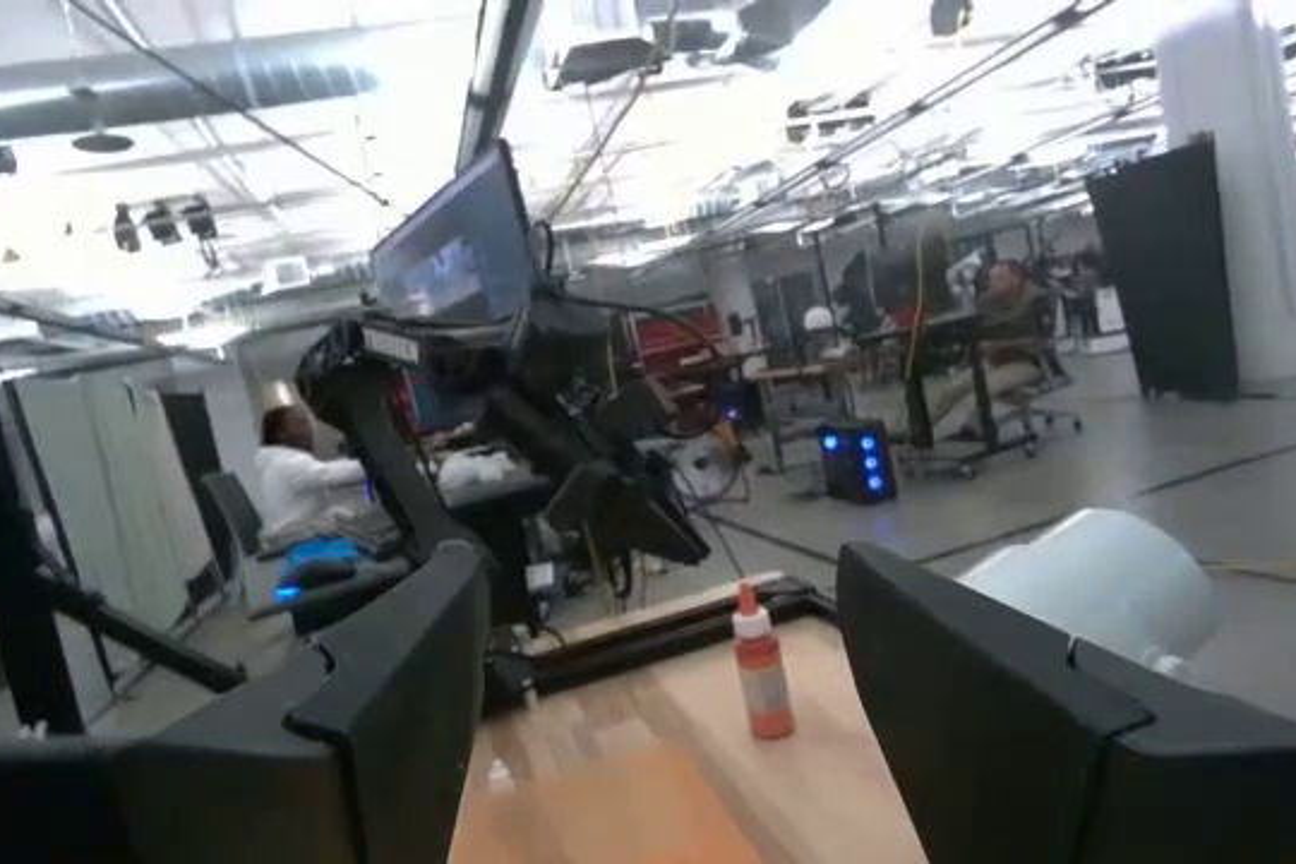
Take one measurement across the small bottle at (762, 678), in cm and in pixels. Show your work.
Real size ≈ 11.5 cm
Endpoints: (744, 584), (774, 737)
Size in the image = sqrt((774 - 744)^2 + (737 - 584)^2) = 156 px
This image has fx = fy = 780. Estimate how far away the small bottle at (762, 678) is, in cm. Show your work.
Depth = focal length * real size / size in the image = 780 * 11.5 / 156 = 57.5 cm
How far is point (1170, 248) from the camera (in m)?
4.542
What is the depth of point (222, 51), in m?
3.634
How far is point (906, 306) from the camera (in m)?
5.044
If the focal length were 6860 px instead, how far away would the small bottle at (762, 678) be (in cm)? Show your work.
Depth = focal length * real size / size in the image = 6860 * 11.5 / 156 = 505.7 cm
